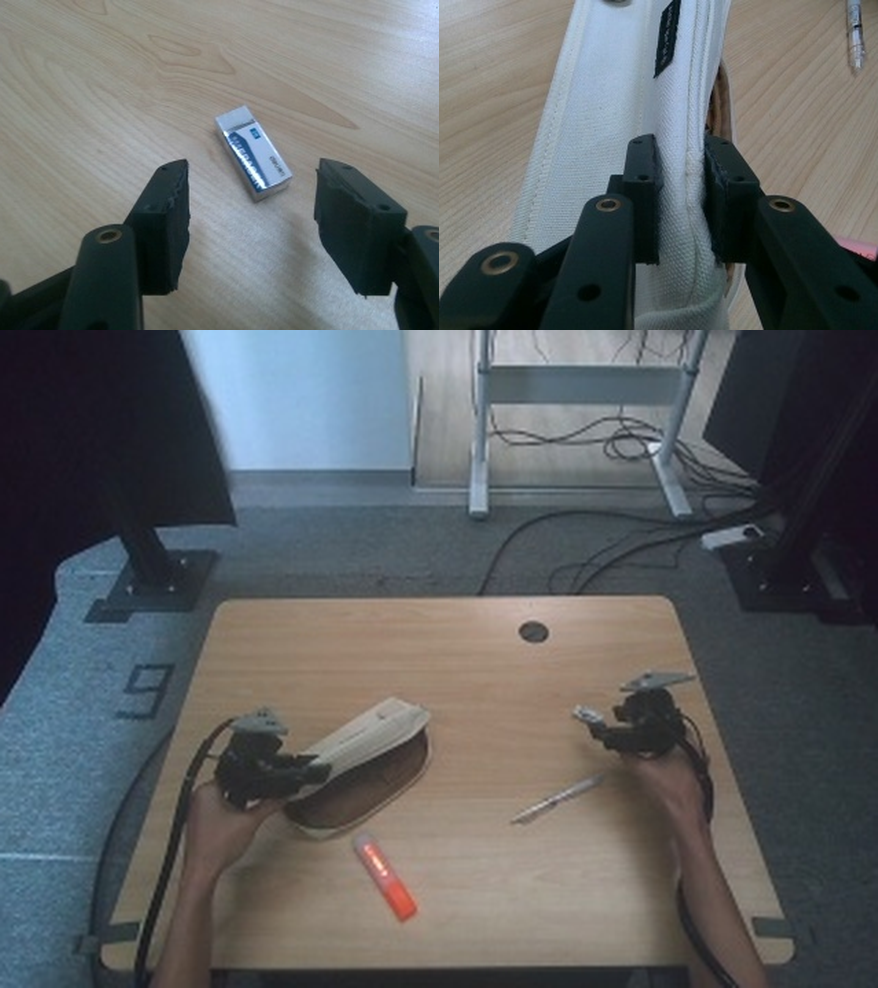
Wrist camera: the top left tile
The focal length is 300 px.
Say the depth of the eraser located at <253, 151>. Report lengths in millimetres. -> approx. 132 mm
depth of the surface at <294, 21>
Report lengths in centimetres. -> approx. 18.6 cm
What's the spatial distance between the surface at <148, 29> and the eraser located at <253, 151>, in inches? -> approx. 4.5 in
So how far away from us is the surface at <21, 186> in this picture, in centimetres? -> approx. 14.1 cm
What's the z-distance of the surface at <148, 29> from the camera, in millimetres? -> approx. 187 mm
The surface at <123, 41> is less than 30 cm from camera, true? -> yes
